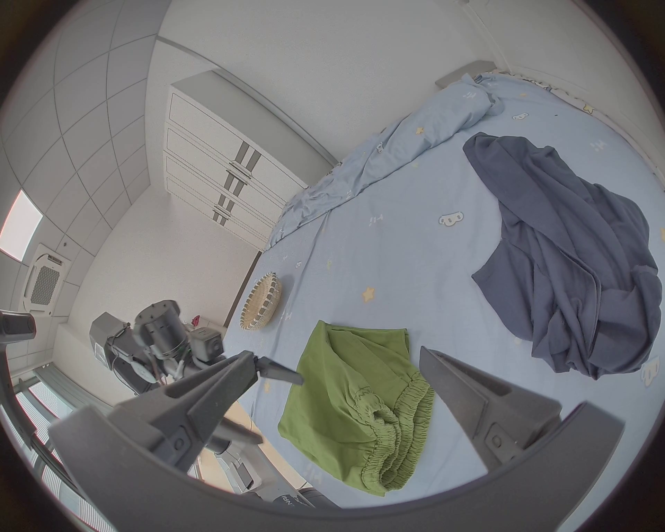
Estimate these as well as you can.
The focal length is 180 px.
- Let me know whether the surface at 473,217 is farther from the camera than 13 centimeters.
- Yes.
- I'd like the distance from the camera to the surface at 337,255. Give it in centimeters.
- 57.4 centimeters.
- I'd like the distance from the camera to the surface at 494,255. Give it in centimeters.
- 22.2 centimeters.
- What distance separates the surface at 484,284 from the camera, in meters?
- 0.218 meters.
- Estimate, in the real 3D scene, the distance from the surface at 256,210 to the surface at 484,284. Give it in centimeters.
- 204.9 centimeters.
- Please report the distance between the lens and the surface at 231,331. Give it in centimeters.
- 104.5 centimeters.
